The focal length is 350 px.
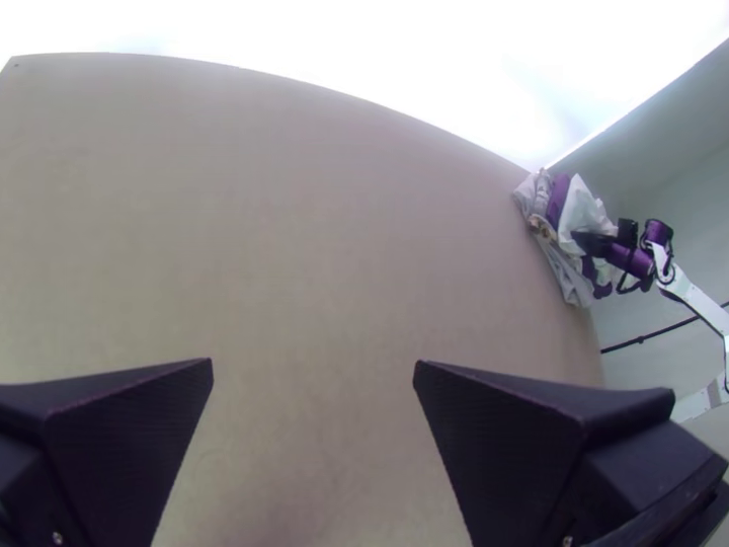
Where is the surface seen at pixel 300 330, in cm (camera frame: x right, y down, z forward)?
(-6.1, 5.5, 32.5)

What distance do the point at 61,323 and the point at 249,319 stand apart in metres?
0.172

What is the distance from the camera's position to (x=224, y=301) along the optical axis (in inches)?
11.56

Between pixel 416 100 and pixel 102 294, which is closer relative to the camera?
pixel 102 294

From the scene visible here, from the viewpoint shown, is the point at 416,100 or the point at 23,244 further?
the point at 416,100

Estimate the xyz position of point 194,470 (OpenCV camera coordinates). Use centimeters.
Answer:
(-13.1, 16.1, 22.5)

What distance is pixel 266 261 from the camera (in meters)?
0.332

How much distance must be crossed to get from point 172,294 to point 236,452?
148 millimetres

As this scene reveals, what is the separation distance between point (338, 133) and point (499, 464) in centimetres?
46.8

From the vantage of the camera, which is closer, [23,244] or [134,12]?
[23,244]

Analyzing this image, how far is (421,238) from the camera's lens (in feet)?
1.544

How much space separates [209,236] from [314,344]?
0.146 m

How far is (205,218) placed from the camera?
31.2 centimetres

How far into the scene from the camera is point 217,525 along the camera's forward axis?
0.704 feet

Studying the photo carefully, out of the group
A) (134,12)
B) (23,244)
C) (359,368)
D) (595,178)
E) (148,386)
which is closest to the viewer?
(148,386)

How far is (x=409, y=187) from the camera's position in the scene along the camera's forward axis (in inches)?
19.69

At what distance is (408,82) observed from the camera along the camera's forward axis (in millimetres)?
750

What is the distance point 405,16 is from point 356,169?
0.421 metres

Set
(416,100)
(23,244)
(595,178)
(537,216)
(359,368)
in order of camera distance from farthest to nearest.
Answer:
1. (595,178)
2. (416,100)
3. (537,216)
4. (359,368)
5. (23,244)

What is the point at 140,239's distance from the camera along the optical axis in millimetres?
268

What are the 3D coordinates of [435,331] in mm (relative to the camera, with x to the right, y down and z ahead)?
(89, 71, 423)

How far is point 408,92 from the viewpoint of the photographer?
0.781 metres

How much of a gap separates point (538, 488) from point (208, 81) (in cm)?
49.8
